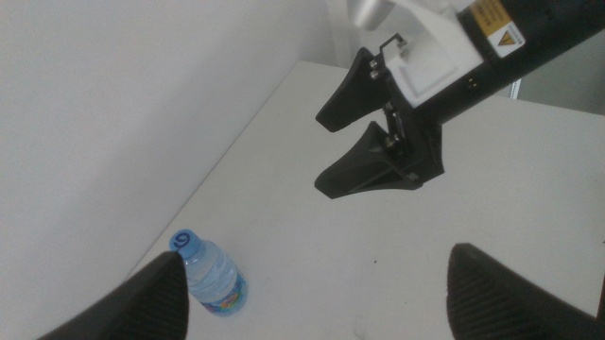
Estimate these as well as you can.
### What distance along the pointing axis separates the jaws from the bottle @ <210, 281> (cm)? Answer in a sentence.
The forward distance from the fingertips along the approach axis to the bottle @ <210, 281> is 32.4 centimetres.

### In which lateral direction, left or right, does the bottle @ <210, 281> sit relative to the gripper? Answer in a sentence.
To line up with the bottle @ <210, 281>, the gripper must shift left.

